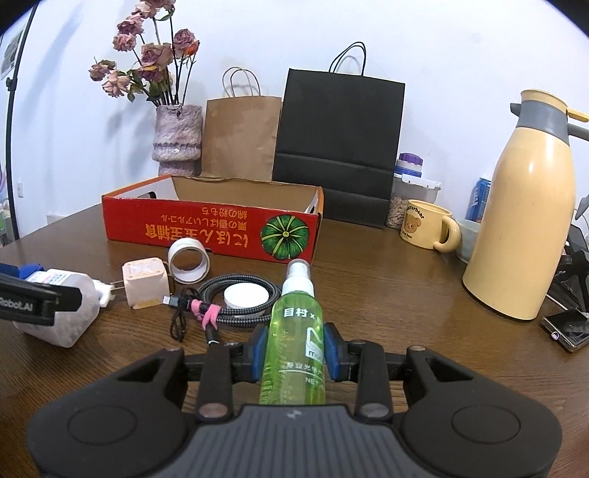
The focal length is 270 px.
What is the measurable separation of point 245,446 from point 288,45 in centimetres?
75.5

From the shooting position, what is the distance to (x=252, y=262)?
0.337m

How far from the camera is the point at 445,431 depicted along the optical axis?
0.145 ft

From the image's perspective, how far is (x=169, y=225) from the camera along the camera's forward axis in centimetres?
33.2

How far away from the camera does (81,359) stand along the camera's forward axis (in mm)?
152

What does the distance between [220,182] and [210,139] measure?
18.1 cm

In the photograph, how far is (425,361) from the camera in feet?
0.259

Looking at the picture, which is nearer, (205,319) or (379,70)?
(205,319)

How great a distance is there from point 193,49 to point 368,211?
19.39 inches

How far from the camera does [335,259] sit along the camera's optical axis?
1.242 ft

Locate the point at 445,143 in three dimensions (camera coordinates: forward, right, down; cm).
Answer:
(55.5, 37.0, -30.2)

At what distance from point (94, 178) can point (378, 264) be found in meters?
1.006

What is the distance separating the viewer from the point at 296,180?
554 millimetres

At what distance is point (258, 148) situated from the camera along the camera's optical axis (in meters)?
0.582

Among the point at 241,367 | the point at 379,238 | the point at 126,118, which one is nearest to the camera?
the point at 241,367

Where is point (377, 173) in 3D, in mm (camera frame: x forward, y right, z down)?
(515, 165, -186)

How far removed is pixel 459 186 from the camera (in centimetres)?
59.0

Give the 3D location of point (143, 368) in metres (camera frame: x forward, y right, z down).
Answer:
(0.072, -0.048, 0.033)

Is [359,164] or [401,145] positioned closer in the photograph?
[359,164]

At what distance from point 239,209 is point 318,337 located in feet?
0.740

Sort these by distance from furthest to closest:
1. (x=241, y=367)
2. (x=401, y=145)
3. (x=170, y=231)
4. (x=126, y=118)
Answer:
(x=126, y=118) > (x=401, y=145) > (x=170, y=231) > (x=241, y=367)

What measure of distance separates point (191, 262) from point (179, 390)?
26.3cm

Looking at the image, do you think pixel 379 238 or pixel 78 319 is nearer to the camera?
pixel 78 319
